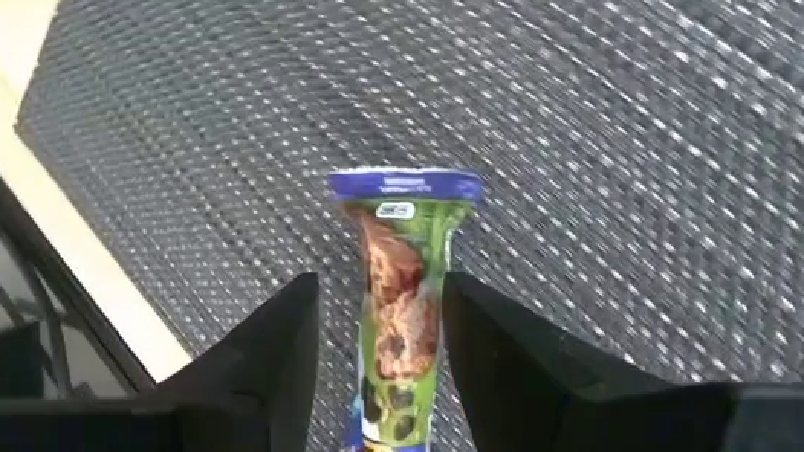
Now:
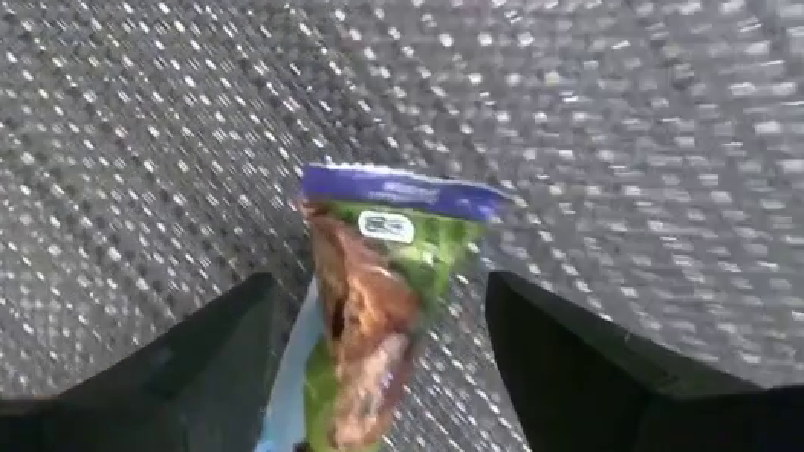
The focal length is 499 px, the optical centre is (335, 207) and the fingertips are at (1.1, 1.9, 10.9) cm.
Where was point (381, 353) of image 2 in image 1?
[400, 299]
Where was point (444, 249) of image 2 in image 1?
[436, 221]
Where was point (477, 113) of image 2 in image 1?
[465, 124]
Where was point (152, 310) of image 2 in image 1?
[264, 280]
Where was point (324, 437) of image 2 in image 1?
[374, 368]
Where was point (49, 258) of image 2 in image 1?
[207, 251]
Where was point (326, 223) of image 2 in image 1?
[356, 212]
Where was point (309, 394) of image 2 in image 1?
[363, 333]
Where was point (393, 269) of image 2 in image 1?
[401, 238]
